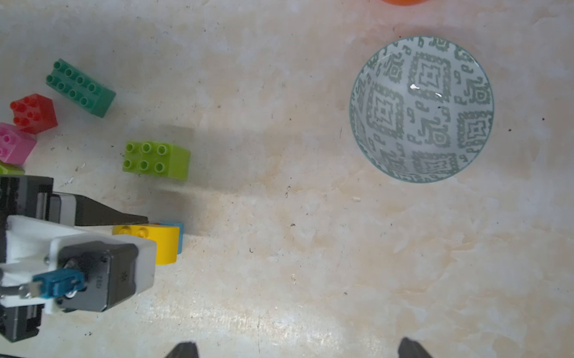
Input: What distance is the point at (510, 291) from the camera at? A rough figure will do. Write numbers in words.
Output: twenty-seven centimetres
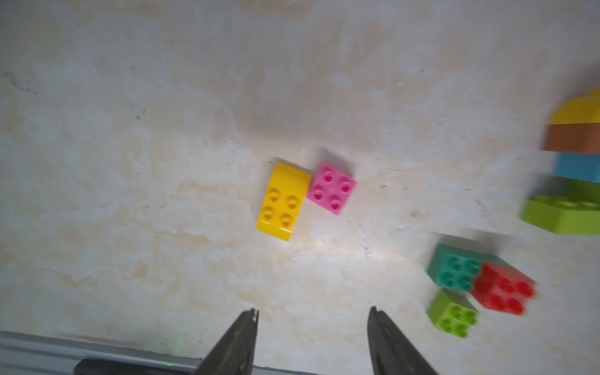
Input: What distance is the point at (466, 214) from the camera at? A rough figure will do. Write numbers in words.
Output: nineteen centimetres
